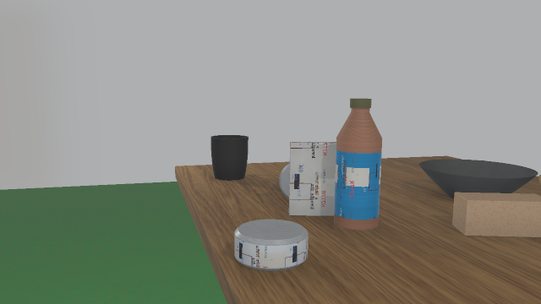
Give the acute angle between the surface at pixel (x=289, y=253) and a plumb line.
0 deg
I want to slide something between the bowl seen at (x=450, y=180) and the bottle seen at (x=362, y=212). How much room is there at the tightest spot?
16.8 cm
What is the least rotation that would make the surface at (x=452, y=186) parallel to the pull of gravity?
45 deg
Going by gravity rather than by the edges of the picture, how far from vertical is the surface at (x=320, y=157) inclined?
0 deg
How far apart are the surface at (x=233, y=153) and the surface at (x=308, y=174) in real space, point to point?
29.1 cm
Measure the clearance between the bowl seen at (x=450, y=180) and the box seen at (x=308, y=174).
18.8 cm
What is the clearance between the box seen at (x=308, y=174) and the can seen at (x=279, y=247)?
13.4 cm
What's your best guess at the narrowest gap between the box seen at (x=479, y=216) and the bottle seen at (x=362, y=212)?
10.8 cm
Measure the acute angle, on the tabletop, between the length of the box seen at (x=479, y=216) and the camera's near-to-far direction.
87 deg
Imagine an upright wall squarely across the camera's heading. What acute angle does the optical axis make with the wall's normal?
8 deg
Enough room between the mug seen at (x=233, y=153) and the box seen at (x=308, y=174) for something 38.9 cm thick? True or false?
false
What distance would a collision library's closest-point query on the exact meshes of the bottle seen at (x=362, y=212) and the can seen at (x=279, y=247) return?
11.3 cm
